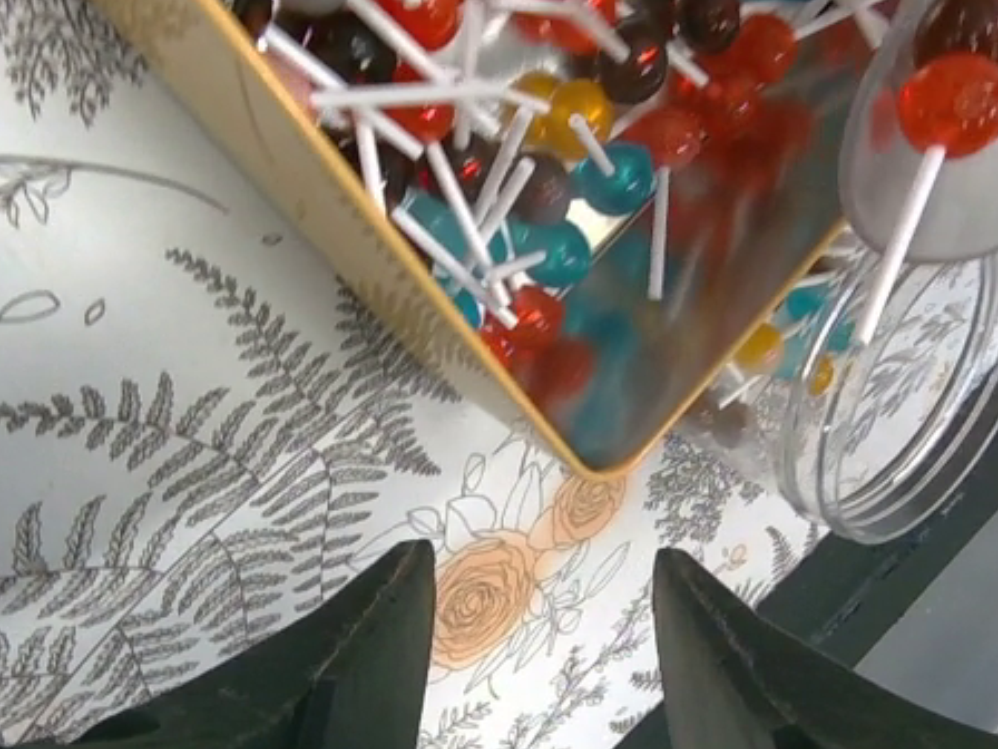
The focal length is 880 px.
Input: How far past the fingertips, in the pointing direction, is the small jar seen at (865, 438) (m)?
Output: Around 0.135 meters to go.
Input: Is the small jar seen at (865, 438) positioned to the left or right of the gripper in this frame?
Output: My answer: right.
